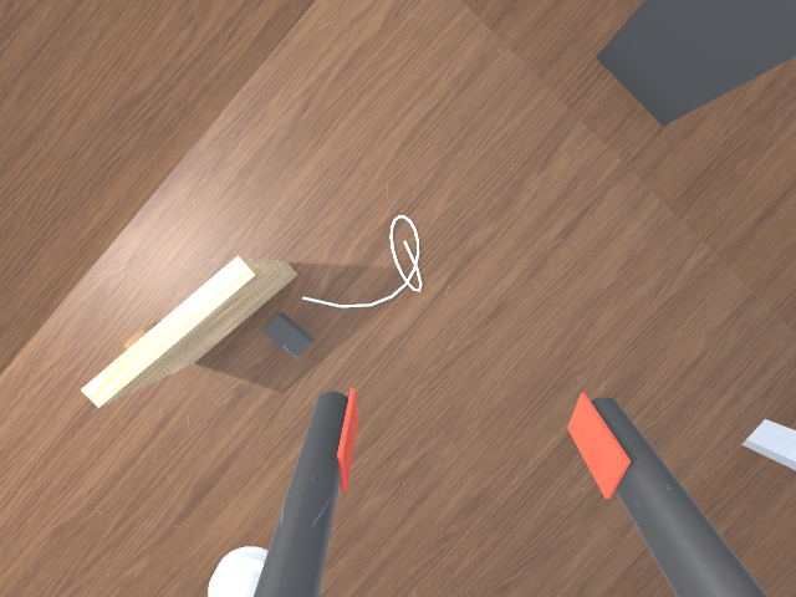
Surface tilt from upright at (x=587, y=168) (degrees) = 90
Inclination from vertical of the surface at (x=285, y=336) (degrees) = 90
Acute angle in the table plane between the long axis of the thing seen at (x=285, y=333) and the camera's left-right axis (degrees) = 41
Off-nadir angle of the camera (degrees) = 5
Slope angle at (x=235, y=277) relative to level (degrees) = 0
